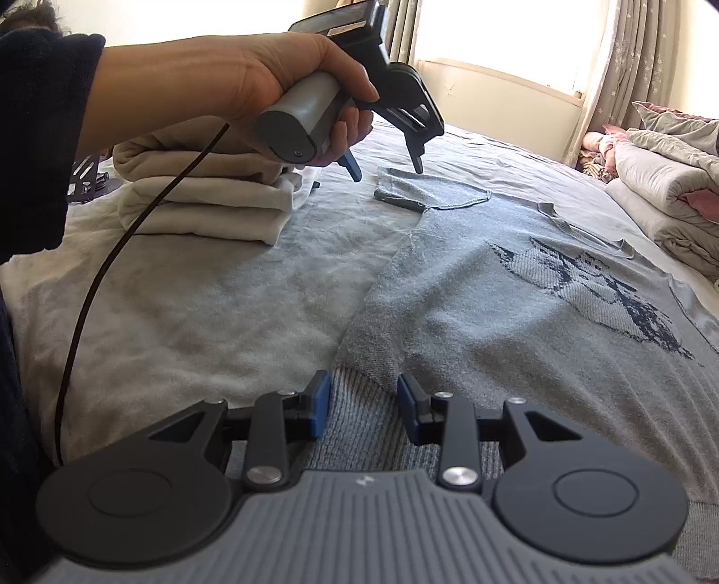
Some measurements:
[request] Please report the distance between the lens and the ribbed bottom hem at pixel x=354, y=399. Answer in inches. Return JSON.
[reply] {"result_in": 5.9}
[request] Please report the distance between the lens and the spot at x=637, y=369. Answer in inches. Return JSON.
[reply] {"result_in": 8.0}
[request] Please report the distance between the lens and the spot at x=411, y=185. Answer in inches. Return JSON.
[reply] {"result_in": 16.9}
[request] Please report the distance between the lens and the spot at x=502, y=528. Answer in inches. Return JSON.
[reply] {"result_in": 1.6}
